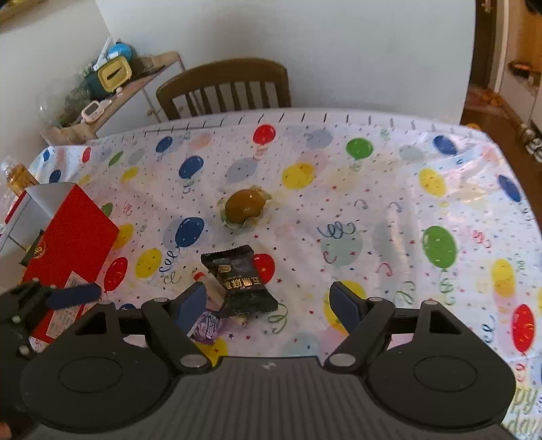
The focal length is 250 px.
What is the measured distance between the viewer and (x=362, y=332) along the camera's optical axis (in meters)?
0.068

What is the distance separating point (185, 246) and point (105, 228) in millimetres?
137

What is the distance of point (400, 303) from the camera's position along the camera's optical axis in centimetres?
20.5

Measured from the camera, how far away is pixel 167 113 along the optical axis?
0.769 metres

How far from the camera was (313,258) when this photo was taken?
253 mm

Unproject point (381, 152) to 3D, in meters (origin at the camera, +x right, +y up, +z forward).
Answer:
(0.158, 0.103, 0.322)

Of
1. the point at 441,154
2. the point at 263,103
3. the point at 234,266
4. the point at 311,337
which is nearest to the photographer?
the point at 311,337

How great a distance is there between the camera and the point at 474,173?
10.46 inches

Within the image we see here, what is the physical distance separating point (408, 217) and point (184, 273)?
26.1 centimetres

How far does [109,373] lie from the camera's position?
4.4 cm

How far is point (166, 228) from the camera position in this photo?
1.050ft

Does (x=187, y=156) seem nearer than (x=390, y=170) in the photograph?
No

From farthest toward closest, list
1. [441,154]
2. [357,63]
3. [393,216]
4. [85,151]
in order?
[357,63]
[85,151]
[441,154]
[393,216]

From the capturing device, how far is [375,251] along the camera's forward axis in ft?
0.793

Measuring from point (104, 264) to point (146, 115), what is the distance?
73.2 cm

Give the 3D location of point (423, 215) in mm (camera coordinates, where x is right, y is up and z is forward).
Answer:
(177, 12, 251)

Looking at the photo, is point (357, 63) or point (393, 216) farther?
point (357, 63)

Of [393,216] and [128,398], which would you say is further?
[393,216]

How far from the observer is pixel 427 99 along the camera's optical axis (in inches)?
32.86

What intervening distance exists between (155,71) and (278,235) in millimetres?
1003

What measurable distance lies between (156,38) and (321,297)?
1253 mm

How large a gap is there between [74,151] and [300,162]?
2.072ft

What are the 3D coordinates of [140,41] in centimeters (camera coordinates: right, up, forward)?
(-61.7, 88.5, 85.7)
